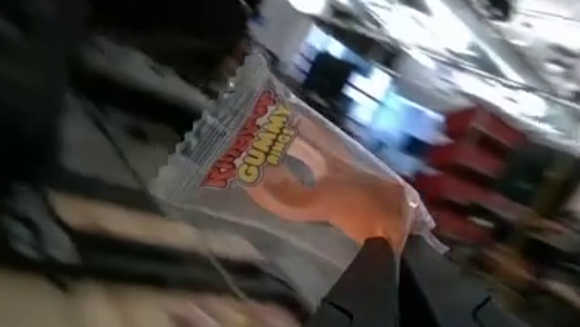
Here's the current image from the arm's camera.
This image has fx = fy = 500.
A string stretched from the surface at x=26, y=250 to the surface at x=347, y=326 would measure 47.0 cm.
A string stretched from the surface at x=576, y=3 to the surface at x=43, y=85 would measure 419.1 cm.
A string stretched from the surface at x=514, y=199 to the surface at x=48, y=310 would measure 301.2 cm.
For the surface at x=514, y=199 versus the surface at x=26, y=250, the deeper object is the surface at x=514, y=199.
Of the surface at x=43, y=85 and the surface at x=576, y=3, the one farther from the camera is the surface at x=576, y=3.
